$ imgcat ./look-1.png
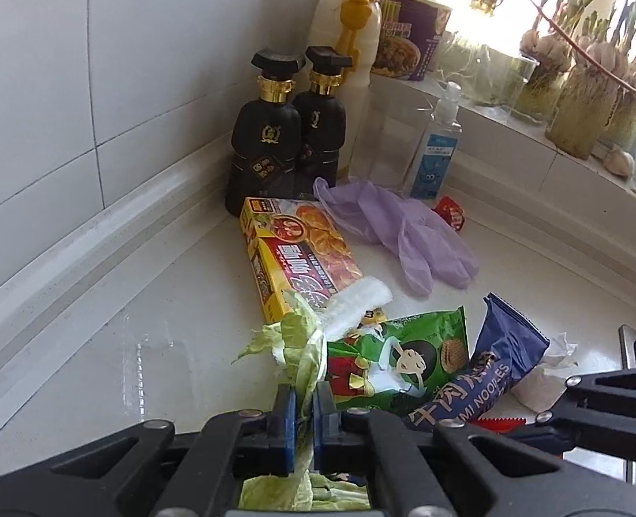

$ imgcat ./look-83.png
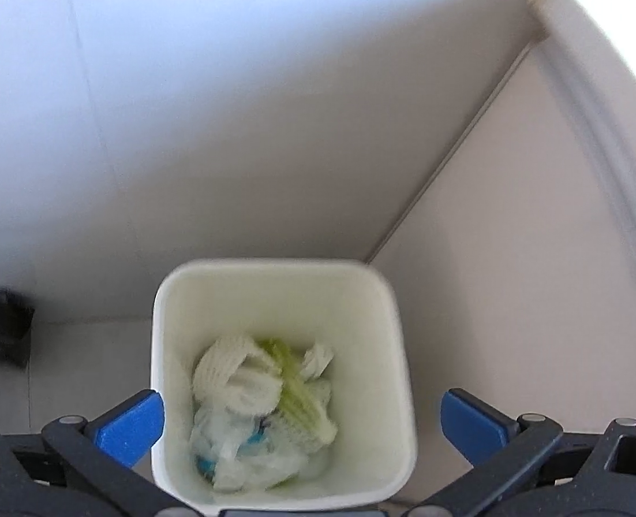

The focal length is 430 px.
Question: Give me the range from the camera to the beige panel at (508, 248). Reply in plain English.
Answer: The camera's distance to the beige panel at (508, 248) comes out to 13.5 inches.

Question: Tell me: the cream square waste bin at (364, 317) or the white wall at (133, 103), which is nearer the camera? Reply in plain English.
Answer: Looking at the cream square waste bin at (364, 317) and the white wall at (133, 103), the camera sits closer to the white wall.

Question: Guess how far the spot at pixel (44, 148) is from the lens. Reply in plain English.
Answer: Looking through the camera, the spot at pixel (44, 148) is about 12.8 inches away.

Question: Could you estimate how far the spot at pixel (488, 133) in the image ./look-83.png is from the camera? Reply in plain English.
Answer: Seen from the camera, the spot at pixel (488, 133) in the image ./look-83.png lies at a depth of 14.0 inches.

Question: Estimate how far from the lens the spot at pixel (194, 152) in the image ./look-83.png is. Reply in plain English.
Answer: The camera is separated from the spot at pixel (194, 152) in the image ./look-83.png by 15.0 inches.

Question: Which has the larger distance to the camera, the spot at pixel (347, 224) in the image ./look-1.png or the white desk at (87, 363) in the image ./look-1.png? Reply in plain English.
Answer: Given the spot at pixel (347, 224) in the image ./look-1.png and the white desk at (87, 363) in the image ./look-1.png, the farther one from the lens is the spot at pixel (347, 224) in the image ./look-1.png.

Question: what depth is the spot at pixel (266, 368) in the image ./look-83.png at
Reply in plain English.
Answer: Relative to the camera, the spot at pixel (266, 368) in the image ./look-83.png sits at a depth of 18.3 inches.

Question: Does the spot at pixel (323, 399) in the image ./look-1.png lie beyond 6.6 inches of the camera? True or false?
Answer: false

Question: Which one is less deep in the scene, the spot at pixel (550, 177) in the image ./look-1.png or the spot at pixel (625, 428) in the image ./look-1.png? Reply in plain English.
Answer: For the spot at pixel (550, 177) in the image ./look-1.png versus the spot at pixel (625, 428) in the image ./look-1.png, closer to the camera is the spot at pixel (625, 428) in the image ./look-1.png.

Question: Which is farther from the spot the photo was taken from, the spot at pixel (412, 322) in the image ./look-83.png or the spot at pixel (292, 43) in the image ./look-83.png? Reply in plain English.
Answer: Between the spot at pixel (412, 322) in the image ./look-83.png and the spot at pixel (292, 43) in the image ./look-83.png, the greater distance from the camera belongs to the spot at pixel (412, 322) in the image ./look-83.png.

